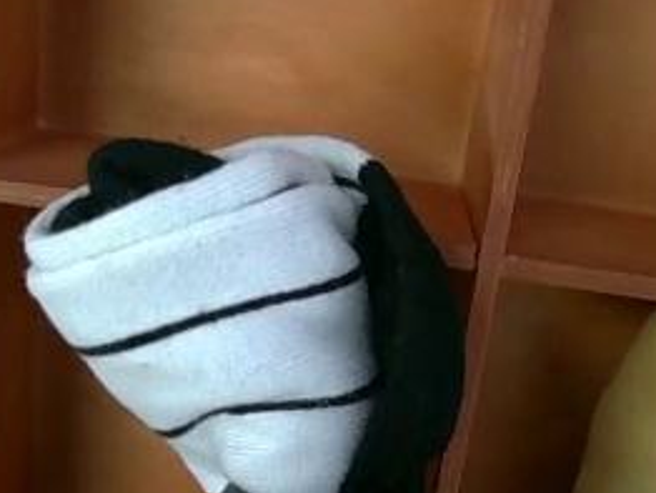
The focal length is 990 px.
The z-distance from the camera to the spot at pixel [48, 386] is 19.9 cm.
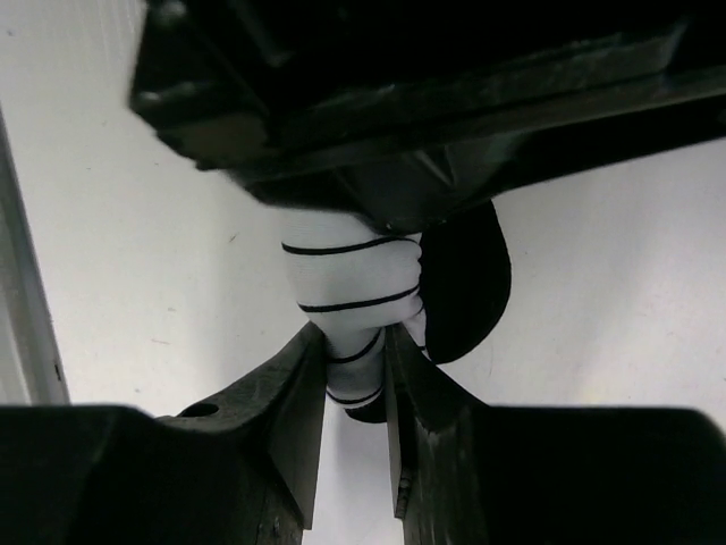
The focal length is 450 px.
The z-distance from the camera to the spot at pixel [686, 70] is 4.3 cm.
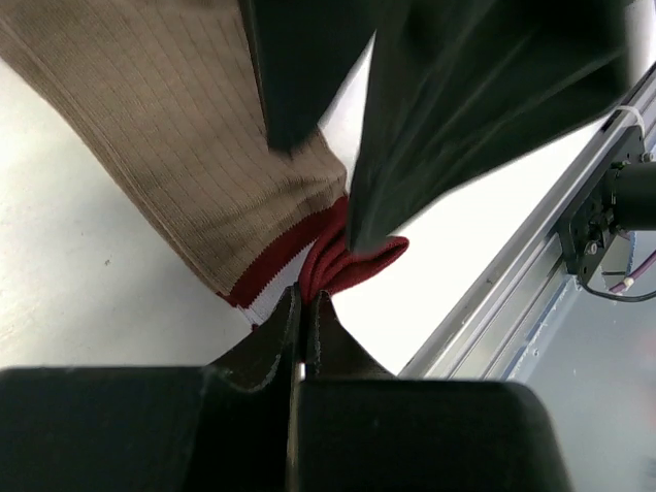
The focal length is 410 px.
The z-distance from the camera to the spot at pixel [585, 187] is 35.6 cm.
